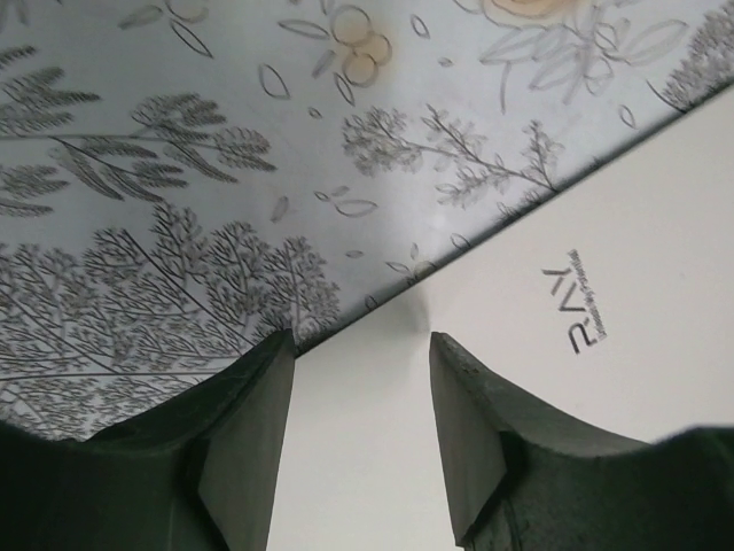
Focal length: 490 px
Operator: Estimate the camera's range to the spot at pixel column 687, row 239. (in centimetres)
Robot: 17.4 centimetres
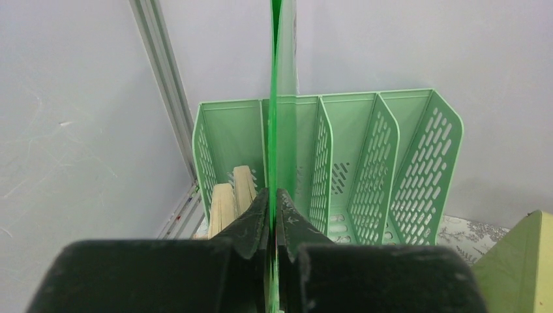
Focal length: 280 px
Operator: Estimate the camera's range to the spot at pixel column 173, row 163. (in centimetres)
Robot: 57.7 centimetres
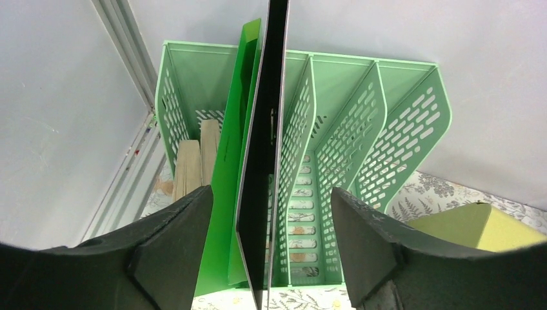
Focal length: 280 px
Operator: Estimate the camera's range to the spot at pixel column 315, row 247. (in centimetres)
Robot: 50.2 centimetres
